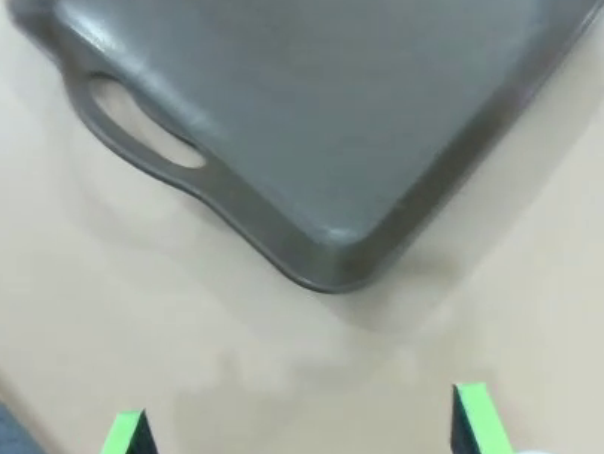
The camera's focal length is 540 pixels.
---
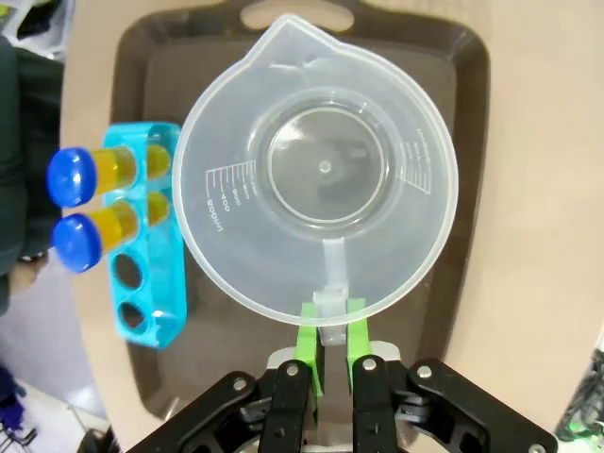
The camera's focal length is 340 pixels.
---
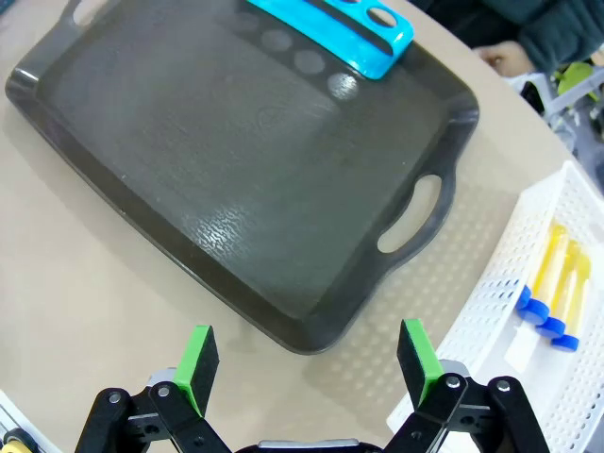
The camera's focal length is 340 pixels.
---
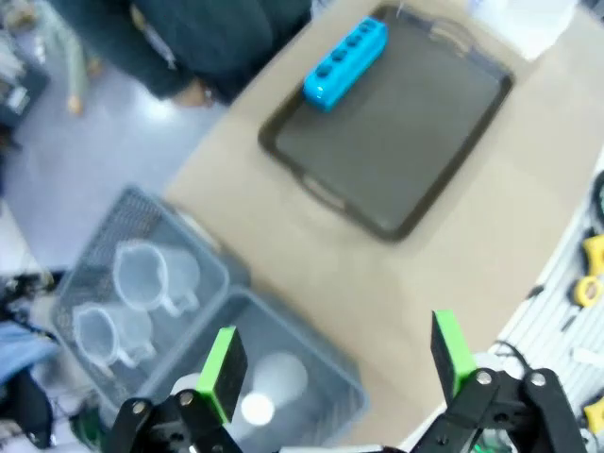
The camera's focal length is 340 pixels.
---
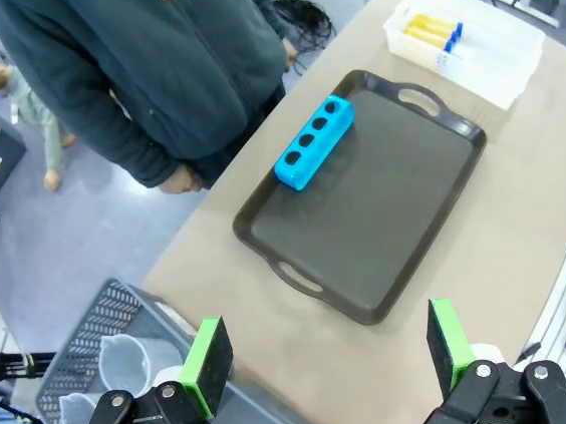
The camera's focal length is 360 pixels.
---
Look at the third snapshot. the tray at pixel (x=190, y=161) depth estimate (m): 0.260
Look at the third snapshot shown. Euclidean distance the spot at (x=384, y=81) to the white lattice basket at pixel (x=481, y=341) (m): 0.243
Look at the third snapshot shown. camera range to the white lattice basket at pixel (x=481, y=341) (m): 0.219
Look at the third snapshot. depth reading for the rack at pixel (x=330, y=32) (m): 0.270
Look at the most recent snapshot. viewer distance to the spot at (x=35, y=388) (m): 1.563
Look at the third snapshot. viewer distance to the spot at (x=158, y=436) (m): 0.084
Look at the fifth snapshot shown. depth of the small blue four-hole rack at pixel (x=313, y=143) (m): 0.576
